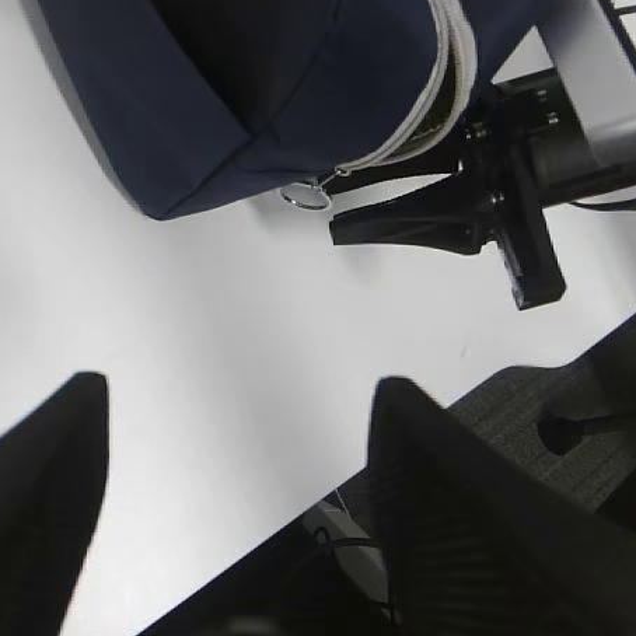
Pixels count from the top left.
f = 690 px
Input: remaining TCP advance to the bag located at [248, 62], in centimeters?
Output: 15.4 centimetres.
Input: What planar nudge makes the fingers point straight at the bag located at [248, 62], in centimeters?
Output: Right by 0.1 centimetres / up by 5.6 centimetres.
